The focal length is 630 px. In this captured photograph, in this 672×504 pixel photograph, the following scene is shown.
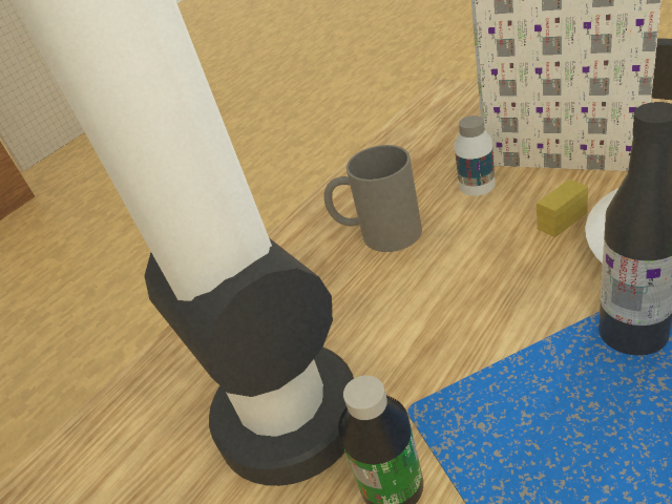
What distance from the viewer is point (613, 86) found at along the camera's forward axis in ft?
2.381

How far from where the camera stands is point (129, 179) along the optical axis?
1.268 ft

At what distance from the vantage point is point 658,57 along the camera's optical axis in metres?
1.992

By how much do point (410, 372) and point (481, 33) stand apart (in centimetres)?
40.6

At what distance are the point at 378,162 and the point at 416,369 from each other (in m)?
0.270

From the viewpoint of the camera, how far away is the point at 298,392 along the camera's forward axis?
537 millimetres

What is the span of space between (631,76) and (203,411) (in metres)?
0.590

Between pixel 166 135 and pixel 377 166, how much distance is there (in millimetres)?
433

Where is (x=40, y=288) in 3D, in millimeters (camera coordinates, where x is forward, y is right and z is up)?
(2518, -1188, -146)

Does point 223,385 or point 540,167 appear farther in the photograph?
point 540,167

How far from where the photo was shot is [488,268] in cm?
71.1

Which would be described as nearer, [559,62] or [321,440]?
[321,440]

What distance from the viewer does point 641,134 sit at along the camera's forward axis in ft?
1.511

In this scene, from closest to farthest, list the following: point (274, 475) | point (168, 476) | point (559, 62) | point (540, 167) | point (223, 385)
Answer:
point (223, 385) < point (274, 475) < point (168, 476) < point (559, 62) < point (540, 167)

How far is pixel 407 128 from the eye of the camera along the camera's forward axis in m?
0.987

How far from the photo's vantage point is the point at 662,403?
1.764 feet

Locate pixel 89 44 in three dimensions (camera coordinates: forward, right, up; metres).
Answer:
(0.330, -0.129, 0.109)
